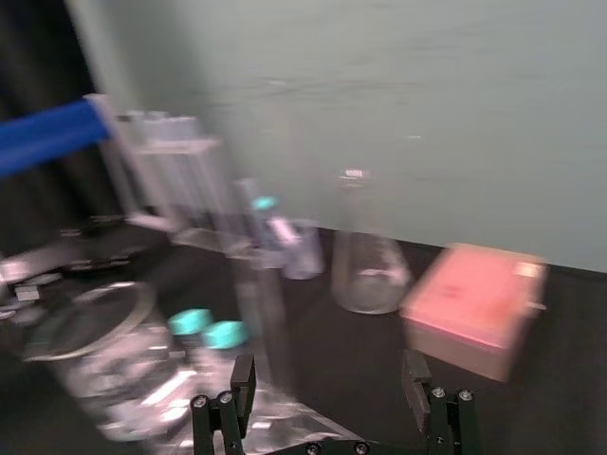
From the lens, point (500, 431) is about 270 millimetres away.
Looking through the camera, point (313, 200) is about 859 millimetres away.
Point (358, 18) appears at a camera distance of 612 millimetres.
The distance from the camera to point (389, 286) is 422 millimetres.
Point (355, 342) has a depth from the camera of 360 millimetres.
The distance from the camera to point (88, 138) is 676 millimetres.
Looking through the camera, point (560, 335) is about 335 millimetres away.
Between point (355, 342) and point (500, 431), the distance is 136 millimetres.
